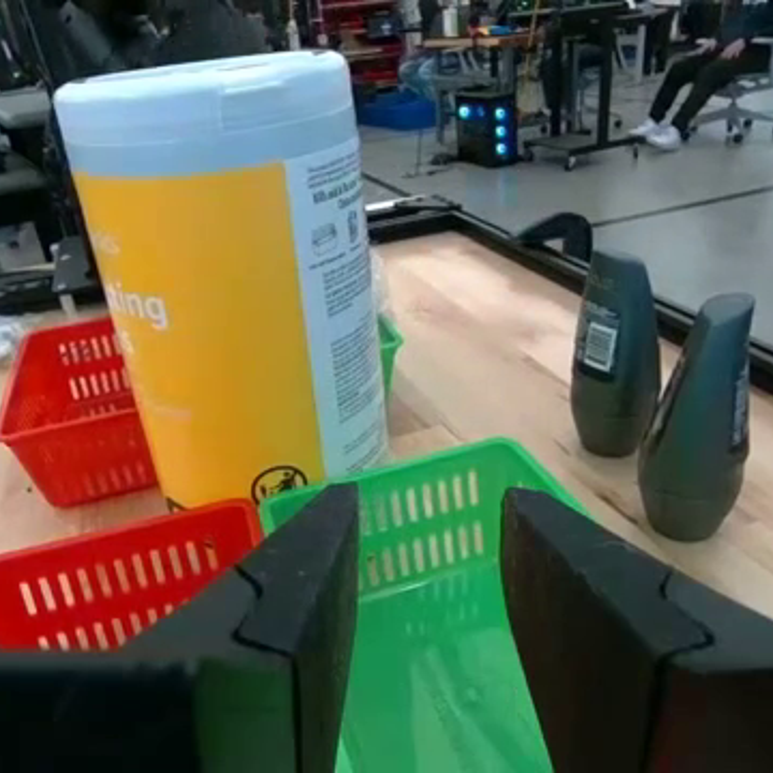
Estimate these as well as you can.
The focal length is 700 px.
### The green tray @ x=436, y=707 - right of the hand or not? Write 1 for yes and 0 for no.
1

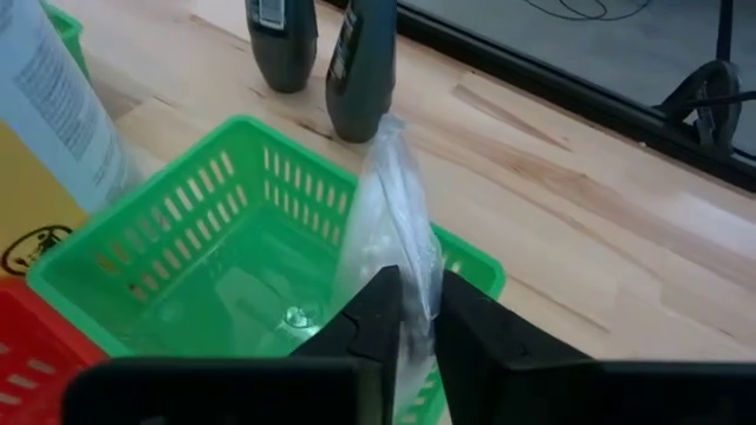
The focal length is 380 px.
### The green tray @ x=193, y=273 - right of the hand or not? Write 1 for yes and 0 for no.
0

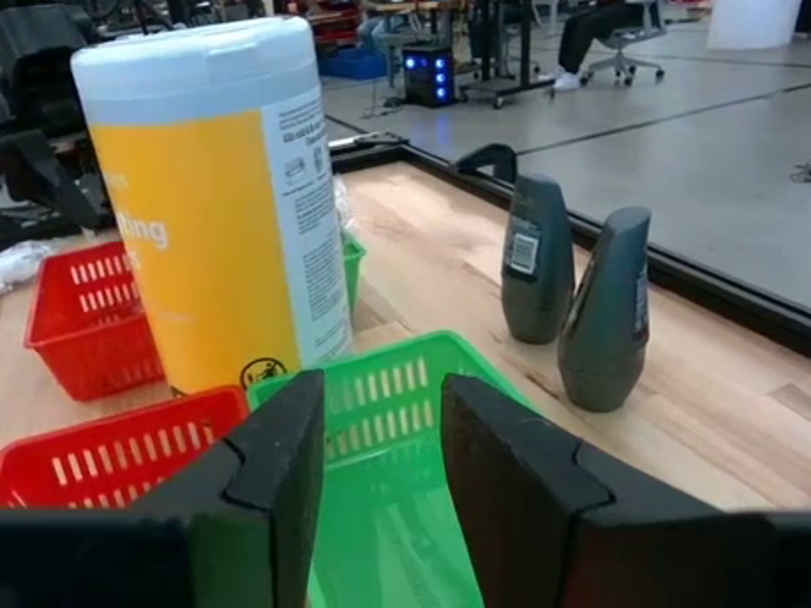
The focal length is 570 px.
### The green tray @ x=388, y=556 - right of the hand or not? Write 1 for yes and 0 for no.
1

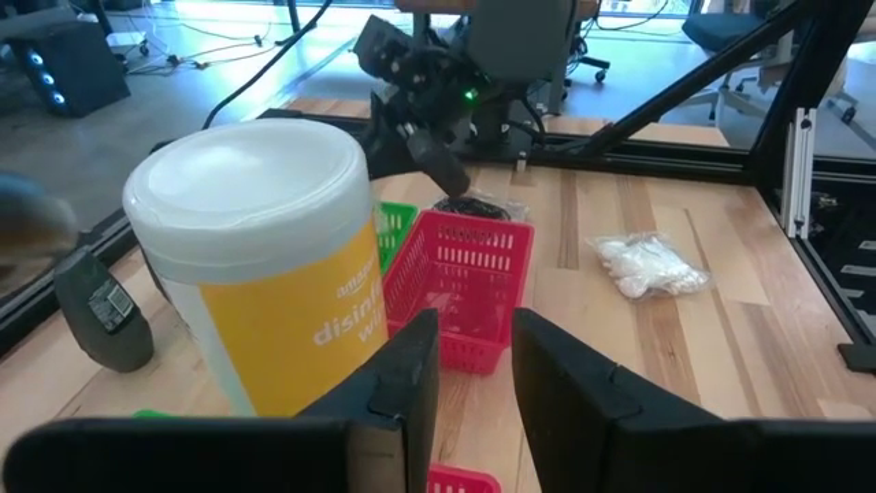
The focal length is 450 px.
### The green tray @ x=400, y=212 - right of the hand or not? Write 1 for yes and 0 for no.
0

